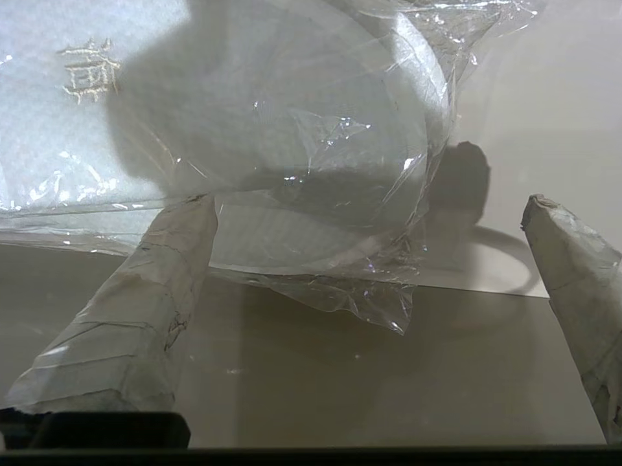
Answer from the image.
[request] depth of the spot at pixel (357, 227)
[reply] 5.8 inches
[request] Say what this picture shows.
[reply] A pale, rounded fabric item that looks like a slipper lies in clear plastic on a light surface, with two wrapped gripper fingers in front of it.
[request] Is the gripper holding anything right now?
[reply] No, the two fingers are apart with nothing gripped between them.
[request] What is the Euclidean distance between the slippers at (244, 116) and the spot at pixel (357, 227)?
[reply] 2.1 inches
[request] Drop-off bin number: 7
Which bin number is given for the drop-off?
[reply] Bin 7
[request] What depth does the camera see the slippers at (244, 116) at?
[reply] 5.6 inches
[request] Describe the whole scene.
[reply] A whitish quilted item with an embroidered character and a rounded end sits inside a crinkled, shiny clear bag. Two gripper fingers wrapped in pale, wrinkled material reach in from the lower left and the right. The surfaces around are plain and light, with dark shadows falling across the bag and the background.
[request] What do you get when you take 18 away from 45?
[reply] Taking 18 away from 45 leaves 27.
